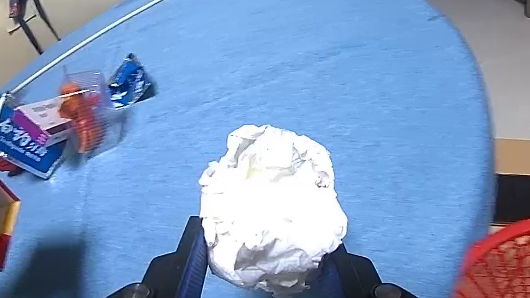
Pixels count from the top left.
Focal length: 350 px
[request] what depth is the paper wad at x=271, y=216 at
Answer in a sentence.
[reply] From the viewpoint of this photo, the paper wad at x=271, y=216 is 10.2 cm away.
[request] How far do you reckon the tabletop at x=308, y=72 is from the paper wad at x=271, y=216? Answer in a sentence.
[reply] The tabletop at x=308, y=72 and the paper wad at x=271, y=216 sit about 26.5 cm from each other.
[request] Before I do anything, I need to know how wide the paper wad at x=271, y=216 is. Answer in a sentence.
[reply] In reality, the paper wad at x=271, y=216 is 4.6 cm wide.
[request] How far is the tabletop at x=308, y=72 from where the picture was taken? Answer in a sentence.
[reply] The tabletop at x=308, y=72 sits 34.8 cm from the camera.
